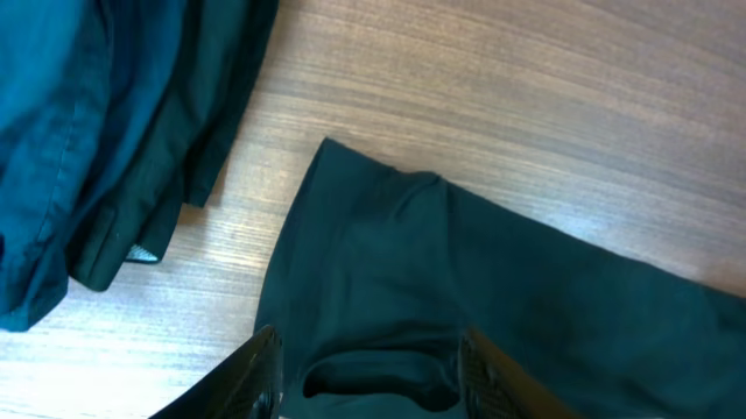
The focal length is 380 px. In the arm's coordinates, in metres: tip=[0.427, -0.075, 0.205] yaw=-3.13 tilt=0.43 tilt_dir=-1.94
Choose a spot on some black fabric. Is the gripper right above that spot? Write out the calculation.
Black fabric: at (408, 262)
Where the gripper would land: (327, 237)
Gap right in the image: about 0.066 m
Gap up in the image: about -0.021 m
Image right, in the arm's axes = (cos(yaw), sin(yaw)) = (cos(-3.13), sin(-3.13)) = (-1.000, -0.012)
Image up, in the arm's axes = (-sin(yaw), cos(yaw)) = (0.012, -1.000)
Move = gap right * image right + gap up * image up = 0.066 * (-1.000, -0.012) + (-0.021) * (0.012, -1.000) = (-0.066, 0.020) m
New position = tip + move = (0.427, -0.075) + (-0.066, 0.020) = (0.361, -0.055) m
Distance to move = sqrt((-0.066)^2 + 0.020^2) = 0.069 m
Lined up (within 0.02 m)? 0.069 >= 0.02, so no
